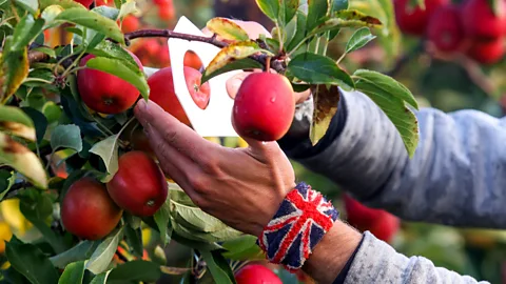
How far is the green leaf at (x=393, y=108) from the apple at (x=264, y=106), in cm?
Around 19.2 centimetres, point to point.
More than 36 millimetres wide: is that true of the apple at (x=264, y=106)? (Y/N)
Y
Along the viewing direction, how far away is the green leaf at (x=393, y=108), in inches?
The depth is 51.6 inches.
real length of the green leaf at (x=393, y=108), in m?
I'd say 0.095 metres.
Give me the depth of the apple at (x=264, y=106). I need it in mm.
1175 millimetres from the camera.
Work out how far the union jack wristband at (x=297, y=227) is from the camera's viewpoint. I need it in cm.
I'd estimate 133.8 centimetres.
